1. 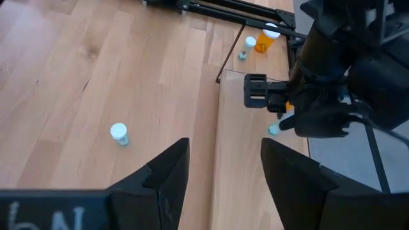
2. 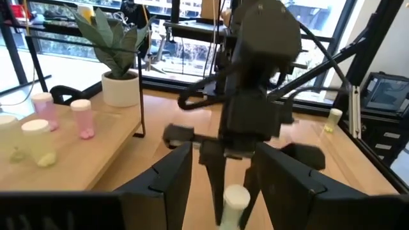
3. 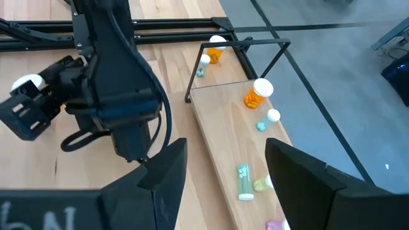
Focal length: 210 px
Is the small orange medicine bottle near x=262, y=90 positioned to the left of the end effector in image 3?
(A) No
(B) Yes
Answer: A
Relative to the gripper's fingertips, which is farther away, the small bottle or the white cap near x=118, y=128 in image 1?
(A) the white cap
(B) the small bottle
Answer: B
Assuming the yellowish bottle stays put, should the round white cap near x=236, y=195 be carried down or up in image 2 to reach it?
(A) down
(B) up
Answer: B
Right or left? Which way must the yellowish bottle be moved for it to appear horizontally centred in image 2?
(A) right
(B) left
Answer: A
